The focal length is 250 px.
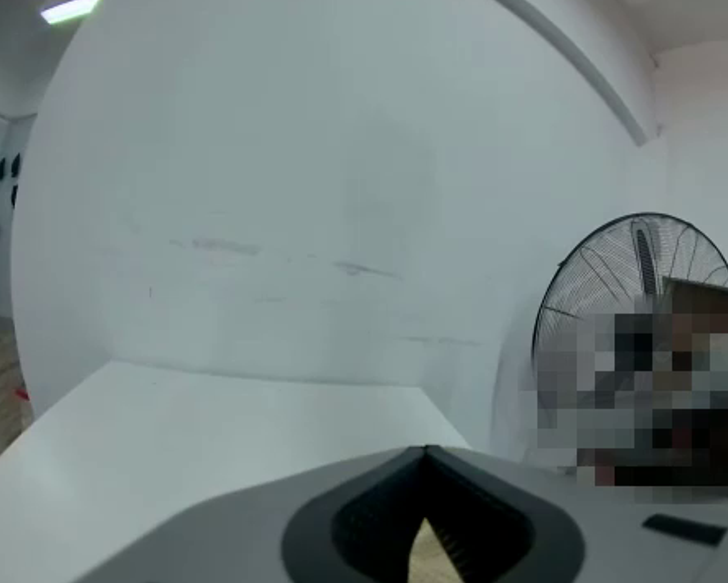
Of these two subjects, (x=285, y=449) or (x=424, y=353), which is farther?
(x=424, y=353)

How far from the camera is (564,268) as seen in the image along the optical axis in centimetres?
50.7

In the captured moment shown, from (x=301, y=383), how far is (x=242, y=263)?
0.953 feet

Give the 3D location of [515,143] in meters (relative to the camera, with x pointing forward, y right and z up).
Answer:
(0.605, 0.417, 0.458)

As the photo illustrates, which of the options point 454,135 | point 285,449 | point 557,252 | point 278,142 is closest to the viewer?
point 285,449

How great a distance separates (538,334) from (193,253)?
829mm

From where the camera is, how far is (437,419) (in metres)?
0.480

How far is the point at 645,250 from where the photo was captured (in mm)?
397

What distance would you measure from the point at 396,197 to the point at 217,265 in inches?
15.98

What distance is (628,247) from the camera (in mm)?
425

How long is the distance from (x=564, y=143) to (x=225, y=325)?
1151 millimetres

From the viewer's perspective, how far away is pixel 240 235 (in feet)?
1.649

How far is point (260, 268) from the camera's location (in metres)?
0.518

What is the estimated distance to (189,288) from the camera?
1.613 ft

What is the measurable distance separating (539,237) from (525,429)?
74.2cm

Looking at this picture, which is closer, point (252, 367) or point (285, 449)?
point (285, 449)

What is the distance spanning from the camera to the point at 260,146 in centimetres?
48.8

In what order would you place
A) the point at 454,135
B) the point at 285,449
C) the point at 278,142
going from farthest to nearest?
1. the point at 454,135
2. the point at 278,142
3. the point at 285,449

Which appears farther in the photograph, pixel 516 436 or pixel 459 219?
pixel 516 436

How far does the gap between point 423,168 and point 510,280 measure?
0.399m

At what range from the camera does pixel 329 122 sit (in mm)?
507

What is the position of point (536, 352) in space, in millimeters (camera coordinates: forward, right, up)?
(540, 455, -153)

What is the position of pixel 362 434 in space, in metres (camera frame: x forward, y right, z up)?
(0.408, -0.012, -0.258)
